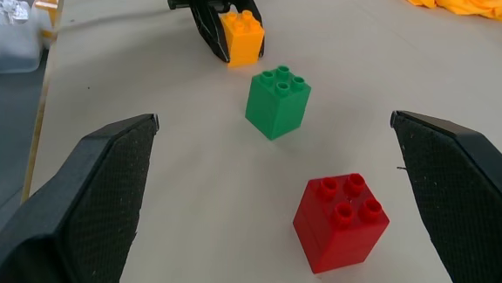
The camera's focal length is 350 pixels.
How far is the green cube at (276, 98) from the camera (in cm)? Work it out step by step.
Actual span ≈ 5.3 cm
Edge pixels: (266, 136), (286, 66)
Span in the image = sqrt((286 - 266)^2 + (136 - 66)^2) = 73 px
Depth = focal length * actual span / span in the image = 350 * 5.3 / 73 = 25.4 cm
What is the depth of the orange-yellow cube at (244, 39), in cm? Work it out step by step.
Actual span ≈ 4.6 cm
Edge pixels: (240, 14), (248, 64)
Span in the image = sqrt((248 - 240)^2 + (64 - 14)^2) = 51 px
Depth = focal length * actual span / span in the image = 350 * 4.6 / 51 = 31.6 cm
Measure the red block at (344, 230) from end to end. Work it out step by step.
Actual span ≈ 4.8 cm
Edge pixels: (323, 178), (357, 262)
Span in the image = sqrt((357 - 323)^2 + (262 - 178)^2) = 91 px
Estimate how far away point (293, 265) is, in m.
0.17
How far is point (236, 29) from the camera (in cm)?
29.9
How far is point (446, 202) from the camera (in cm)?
7.6
